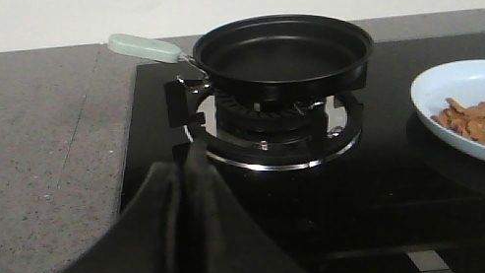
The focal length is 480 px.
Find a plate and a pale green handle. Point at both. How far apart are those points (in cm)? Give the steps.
Plate: at (473, 81), depth ≈ 51.4 cm
Pale green handle: at (130, 45), depth ≈ 41.6 cm
Offset in the image plane ≈ 35.3 cm
Depth offset = 51.4 - 41.6 = 9.8 cm
Distance = √(offset in the image plane² + depth offset²) = √(35.3² + 9.8²) = 36.6 cm
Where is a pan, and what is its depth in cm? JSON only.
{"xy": [273, 61], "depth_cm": 49.1}
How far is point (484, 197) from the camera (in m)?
0.38
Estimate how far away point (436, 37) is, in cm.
65.2
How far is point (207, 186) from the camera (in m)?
0.10
